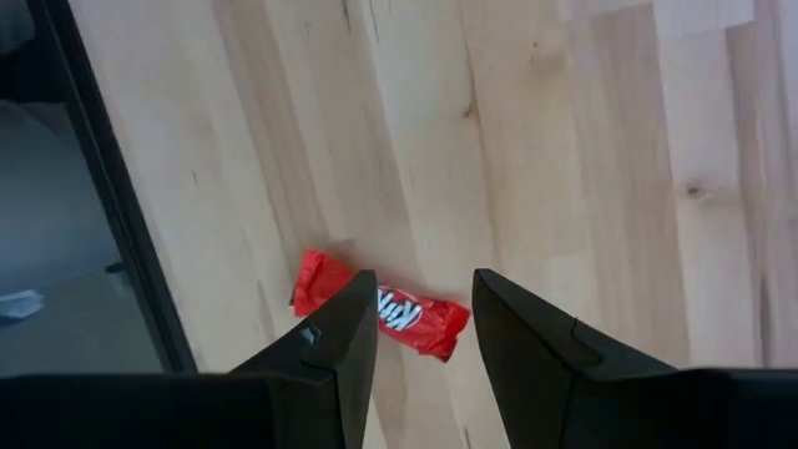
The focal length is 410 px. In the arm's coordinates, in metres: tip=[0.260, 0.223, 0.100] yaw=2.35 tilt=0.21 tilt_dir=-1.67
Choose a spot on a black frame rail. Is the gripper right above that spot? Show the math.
Black frame rail: pixel (119, 213)
Where the gripper would land: (445, 217)
Offset right in the picture ≈ -0.176 m
Offset up in the picture ≈ 0.000 m
Picture right, in the arm's axes = (cos(yaw), sin(yaw)) = (cos(2.35), sin(2.35)) = (-0.703, 0.711)
Picture up, in the arm's axes = (-sin(yaw), cos(yaw)) = (-0.711, -0.703)
Move = offset right × picture right + offset up × picture up = -0.176 × (-0.703, 0.711) + 0.000 × (-0.711, -0.703) = (0.124, -0.125) m
New position = tip + move = (0.260, 0.223) + (0.124, -0.125) = (0.384, 0.098) m
Length of the move = √(0.124² + (-0.125)²) = 0.176 m
Lined up (within 0.02 m)? 0.176 ≥ 0.02, so no
